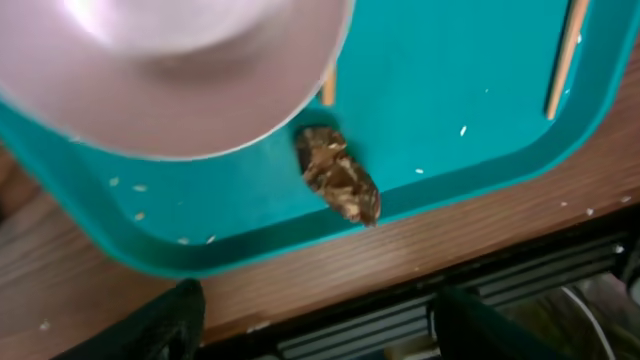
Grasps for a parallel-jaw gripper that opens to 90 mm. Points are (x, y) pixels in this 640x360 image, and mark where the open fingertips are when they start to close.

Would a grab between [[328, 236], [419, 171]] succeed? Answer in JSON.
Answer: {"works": false, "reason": "slips"}

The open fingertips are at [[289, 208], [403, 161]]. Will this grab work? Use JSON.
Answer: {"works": true}

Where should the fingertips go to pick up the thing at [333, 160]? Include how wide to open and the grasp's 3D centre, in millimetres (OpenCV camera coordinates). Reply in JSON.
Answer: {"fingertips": [[296, 191], [372, 143]], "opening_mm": 51, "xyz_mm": [7, -7, 186]}

